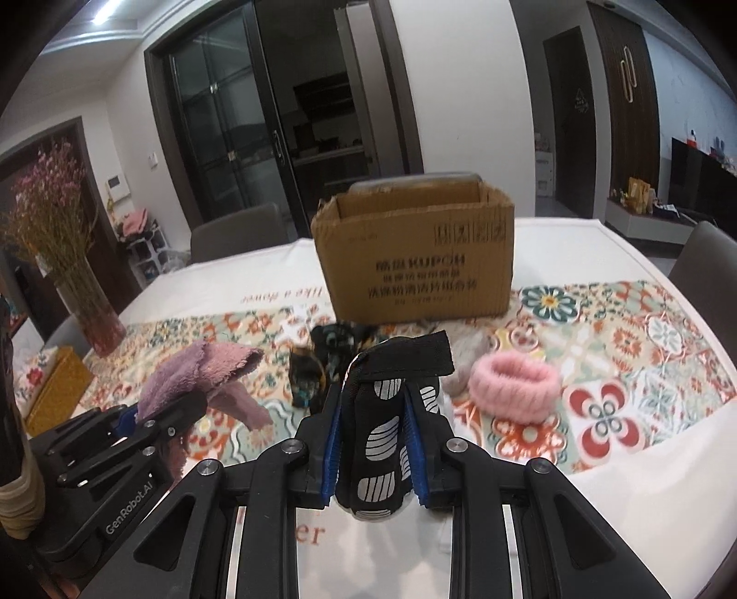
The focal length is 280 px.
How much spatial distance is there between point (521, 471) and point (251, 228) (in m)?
0.848

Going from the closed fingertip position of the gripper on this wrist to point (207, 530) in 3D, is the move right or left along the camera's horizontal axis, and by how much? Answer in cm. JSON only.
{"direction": "left", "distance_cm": 4.0}

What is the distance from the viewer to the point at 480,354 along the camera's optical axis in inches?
11.11

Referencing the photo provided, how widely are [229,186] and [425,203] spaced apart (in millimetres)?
1651

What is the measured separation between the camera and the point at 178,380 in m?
0.137

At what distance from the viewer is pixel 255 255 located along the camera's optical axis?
0.720 metres

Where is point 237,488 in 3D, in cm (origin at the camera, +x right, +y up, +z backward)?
(-3.9, -4.9, -6.4)

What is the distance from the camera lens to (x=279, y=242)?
2.456 ft

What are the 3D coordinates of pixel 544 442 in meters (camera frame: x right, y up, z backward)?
(0.157, -0.115, -0.208)

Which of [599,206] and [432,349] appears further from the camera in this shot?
[599,206]

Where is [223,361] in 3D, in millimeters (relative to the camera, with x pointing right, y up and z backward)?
(-93, -27, -158)

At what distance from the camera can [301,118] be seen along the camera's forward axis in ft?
9.485

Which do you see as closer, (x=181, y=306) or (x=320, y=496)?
(x=320, y=496)

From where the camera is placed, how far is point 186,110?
3.833 ft

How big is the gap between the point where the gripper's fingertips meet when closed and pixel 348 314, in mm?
249

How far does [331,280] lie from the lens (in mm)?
343

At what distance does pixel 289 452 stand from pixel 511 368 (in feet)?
0.718

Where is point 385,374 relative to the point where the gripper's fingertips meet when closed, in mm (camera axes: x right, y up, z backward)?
(3, 17, 32)

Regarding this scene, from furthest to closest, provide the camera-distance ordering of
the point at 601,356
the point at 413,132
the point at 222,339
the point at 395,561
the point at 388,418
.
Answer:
1. the point at 413,132
2. the point at 222,339
3. the point at 601,356
4. the point at 395,561
5. the point at 388,418

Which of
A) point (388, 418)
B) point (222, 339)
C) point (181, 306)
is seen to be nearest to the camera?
point (388, 418)

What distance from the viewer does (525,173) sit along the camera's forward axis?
1.161 metres

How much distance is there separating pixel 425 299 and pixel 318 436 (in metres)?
0.281

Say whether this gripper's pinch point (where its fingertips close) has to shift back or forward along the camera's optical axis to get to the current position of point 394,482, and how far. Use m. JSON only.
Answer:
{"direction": "back", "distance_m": 0.023}

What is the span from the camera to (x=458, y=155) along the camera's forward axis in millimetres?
1181

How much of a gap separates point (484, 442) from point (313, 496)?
211mm

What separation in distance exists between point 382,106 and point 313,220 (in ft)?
4.450

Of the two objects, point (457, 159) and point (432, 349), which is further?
point (457, 159)
